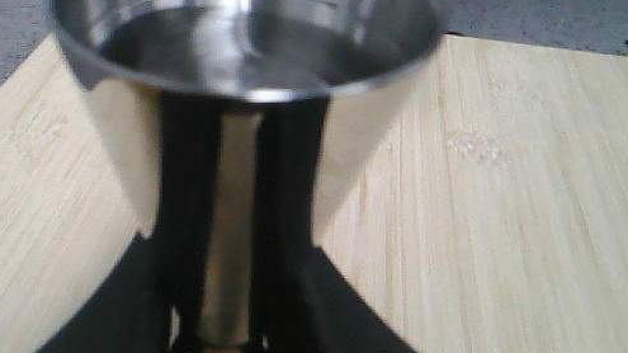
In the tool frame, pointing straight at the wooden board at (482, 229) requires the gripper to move down.
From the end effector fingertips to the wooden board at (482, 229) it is 121 mm.
